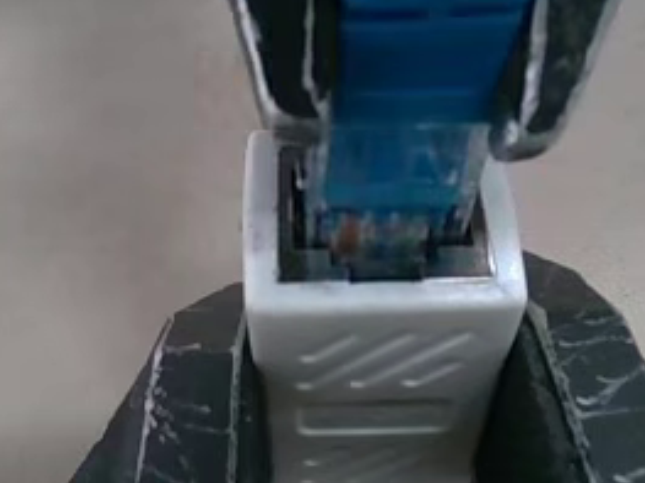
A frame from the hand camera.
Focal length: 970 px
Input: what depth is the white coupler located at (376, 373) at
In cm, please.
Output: 7.7 cm
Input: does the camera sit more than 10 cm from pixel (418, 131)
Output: no
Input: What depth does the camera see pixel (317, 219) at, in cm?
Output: 7.3 cm
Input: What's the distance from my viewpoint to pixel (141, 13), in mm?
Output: 133 mm
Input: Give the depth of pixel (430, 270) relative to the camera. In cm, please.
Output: 7.4 cm
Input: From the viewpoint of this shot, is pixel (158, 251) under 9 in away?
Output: yes
